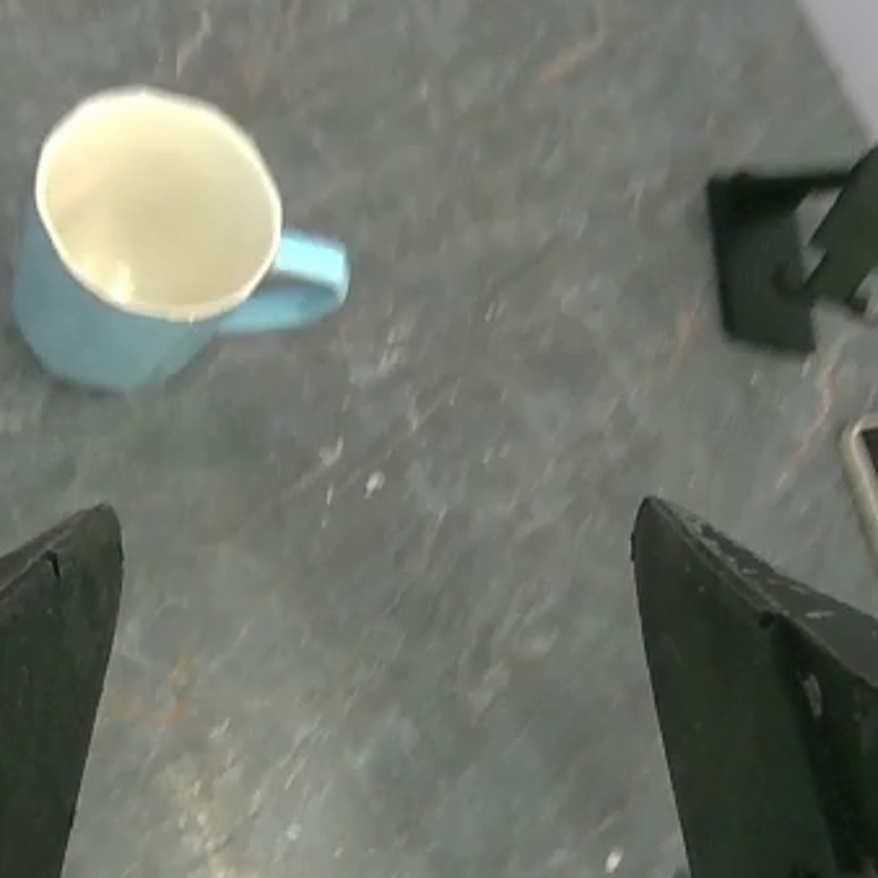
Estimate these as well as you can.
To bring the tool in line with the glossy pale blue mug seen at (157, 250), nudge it left.
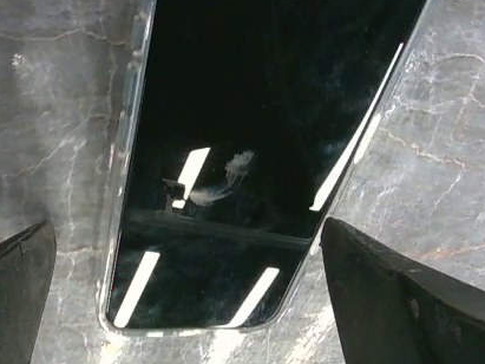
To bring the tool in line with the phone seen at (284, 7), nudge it right.
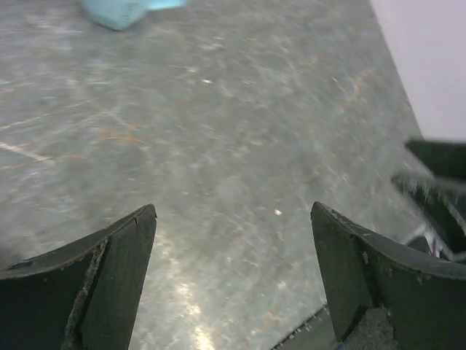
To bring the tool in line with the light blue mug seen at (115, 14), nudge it left.
